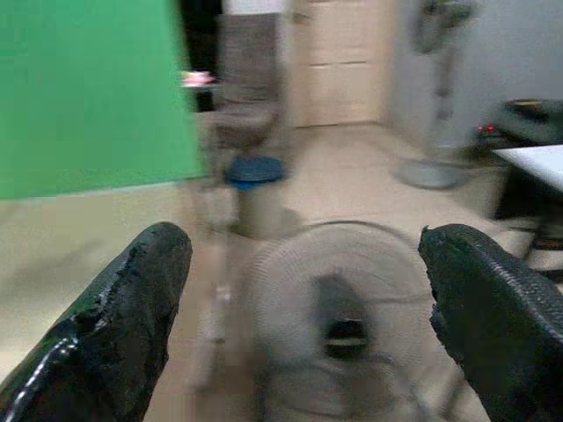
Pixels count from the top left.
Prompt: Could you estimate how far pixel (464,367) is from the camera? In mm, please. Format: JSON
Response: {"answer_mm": 84}

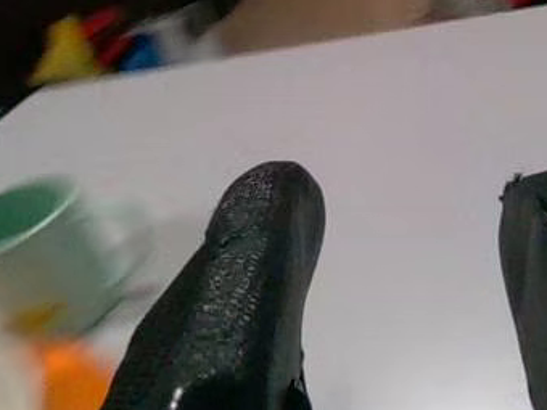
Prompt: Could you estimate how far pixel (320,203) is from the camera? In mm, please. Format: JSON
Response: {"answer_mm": 100}

